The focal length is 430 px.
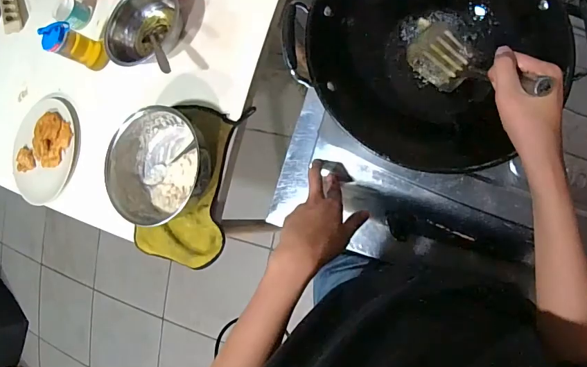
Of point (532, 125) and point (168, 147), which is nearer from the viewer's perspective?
point (532, 125)

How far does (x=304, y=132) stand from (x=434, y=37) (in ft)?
0.913

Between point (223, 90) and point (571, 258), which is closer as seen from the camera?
point (571, 258)

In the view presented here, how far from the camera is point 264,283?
42.7 centimetres

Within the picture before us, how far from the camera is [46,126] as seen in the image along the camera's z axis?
0.902 m

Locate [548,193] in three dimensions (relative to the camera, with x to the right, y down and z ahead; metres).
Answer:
(0.217, 0.005, 0.319)

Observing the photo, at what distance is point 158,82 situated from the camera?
859 millimetres

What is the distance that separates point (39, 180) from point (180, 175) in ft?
1.513

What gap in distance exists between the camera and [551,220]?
1.059 feet

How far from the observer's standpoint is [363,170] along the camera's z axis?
0.567 m

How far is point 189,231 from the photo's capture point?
79.4 centimetres

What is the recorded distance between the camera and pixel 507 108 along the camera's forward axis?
1.087ft

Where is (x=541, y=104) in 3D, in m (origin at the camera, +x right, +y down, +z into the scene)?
(0.209, -0.072, 0.316)

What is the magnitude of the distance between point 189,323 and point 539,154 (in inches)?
62.15

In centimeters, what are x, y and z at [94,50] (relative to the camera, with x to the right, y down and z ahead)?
(-46.6, -31.4, 88.3)

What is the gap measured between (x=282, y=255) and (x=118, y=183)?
496mm

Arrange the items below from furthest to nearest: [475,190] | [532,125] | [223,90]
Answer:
[223,90]
[475,190]
[532,125]

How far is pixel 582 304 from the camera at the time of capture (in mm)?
319

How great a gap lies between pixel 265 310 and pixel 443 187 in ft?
0.922

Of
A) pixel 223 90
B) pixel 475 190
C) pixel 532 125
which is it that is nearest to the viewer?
pixel 532 125

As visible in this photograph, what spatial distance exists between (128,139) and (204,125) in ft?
0.504

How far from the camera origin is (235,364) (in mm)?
404
